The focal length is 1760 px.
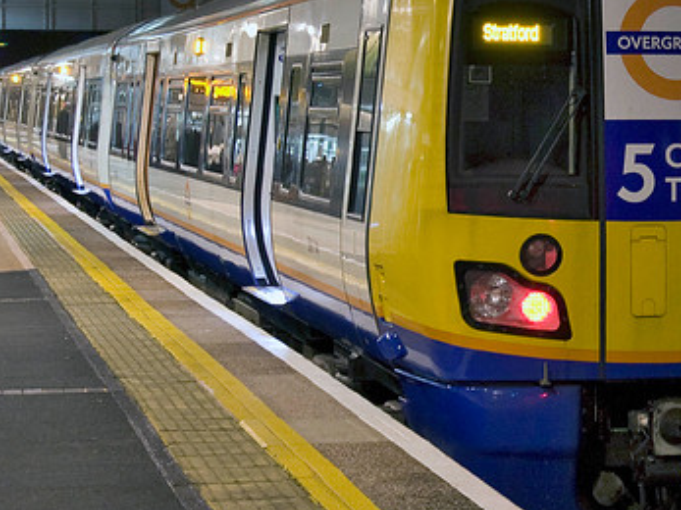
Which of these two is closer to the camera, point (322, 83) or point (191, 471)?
point (191, 471)

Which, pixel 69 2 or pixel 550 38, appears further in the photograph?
pixel 69 2

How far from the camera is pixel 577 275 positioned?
7083 millimetres

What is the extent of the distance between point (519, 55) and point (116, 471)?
8.06 ft

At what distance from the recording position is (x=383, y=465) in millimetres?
7436

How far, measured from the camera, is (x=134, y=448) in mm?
8136

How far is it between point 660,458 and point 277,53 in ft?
17.8

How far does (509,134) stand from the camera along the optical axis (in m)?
7.33

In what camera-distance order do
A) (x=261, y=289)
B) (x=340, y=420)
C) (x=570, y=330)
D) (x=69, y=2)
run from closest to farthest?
(x=570, y=330)
(x=340, y=420)
(x=261, y=289)
(x=69, y=2)

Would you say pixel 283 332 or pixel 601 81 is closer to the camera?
pixel 601 81

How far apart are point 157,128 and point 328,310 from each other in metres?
8.50

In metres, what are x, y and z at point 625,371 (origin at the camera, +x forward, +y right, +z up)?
(7.06, 1.14, -0.47)

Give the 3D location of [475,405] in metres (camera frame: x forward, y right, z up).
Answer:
(7.26, 0.56, -0.62)

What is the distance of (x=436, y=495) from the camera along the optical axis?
6.87 m

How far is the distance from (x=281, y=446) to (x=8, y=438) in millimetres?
1391

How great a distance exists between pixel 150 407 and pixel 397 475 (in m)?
2.24

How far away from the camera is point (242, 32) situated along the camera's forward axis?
13.2 m

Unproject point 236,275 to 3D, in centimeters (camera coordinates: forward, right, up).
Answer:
(1319, -76, -15)

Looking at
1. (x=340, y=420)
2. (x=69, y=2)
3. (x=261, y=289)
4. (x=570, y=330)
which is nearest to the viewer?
(x=570, y=330)

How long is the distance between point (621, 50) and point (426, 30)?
34.7 inches

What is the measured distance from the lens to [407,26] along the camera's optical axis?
7.91 meters

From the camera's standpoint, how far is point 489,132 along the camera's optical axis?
735cm

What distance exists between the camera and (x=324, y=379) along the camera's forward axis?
9.77m
